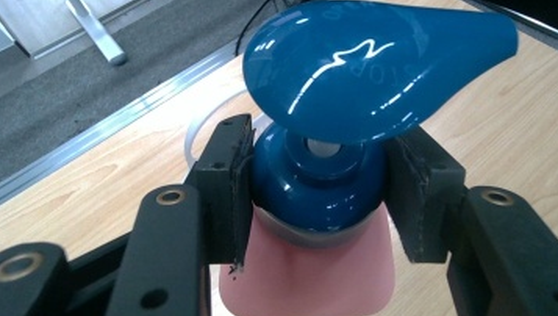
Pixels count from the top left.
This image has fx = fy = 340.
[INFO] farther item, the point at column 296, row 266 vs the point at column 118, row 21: the point at column 118, row 21
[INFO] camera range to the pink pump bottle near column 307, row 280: 4.1 inches
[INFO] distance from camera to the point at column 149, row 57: 54.6 inches
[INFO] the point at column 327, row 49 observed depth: 2.4 inches
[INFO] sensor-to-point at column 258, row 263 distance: 4.2 inches
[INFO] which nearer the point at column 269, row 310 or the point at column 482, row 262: the point at column 482, row 262
